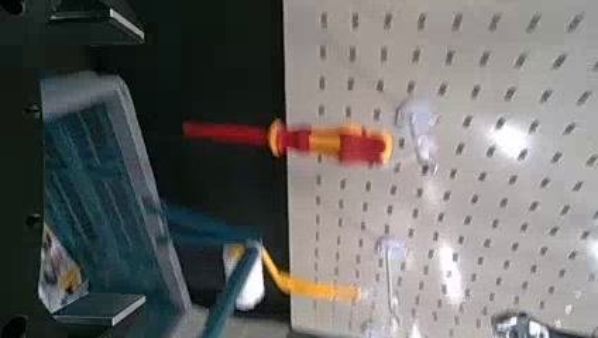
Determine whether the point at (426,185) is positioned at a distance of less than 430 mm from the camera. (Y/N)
Y.
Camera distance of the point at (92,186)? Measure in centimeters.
Roughly 31.2 cm from the viewpoint.
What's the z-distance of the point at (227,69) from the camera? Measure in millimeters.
343 mm.
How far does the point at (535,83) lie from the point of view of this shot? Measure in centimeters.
Around 26.7 cm.
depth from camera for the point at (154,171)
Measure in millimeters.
438 mm, roughly.
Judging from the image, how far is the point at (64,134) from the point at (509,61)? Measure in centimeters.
About 41.0 cm, straight-line.
